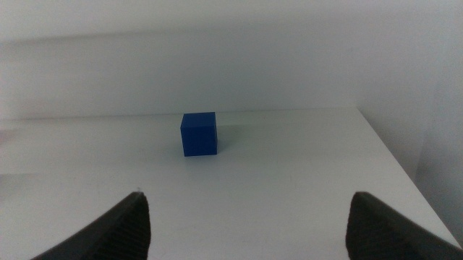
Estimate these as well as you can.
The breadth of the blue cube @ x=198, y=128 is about 5.1 cm.
